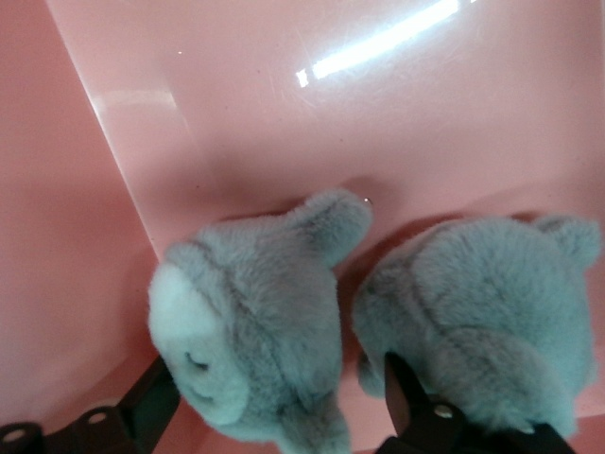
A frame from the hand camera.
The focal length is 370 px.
Taking the spot at pixel (298, 380) as the reference, the spot at pixel (381, 251) is farther away by 6 cm.
The real-world distance between the spot at pixel (537, 431) and the spot at pixel (298, 380) is approximately 7 cm.
Measured from the camera, the spot at pixel (545, 214) is 17 cm away.
From the camera's viewpoint, the farther of the spot at pixel (72, 198) and the spot at pixel (537, 431) is the spot at pixel (72, 198).
From the lens, the spot at pixel (283, 197) is about 18 cm away.
The spot at pixel (81, 78) lies at roughly 17 cm from the camera.
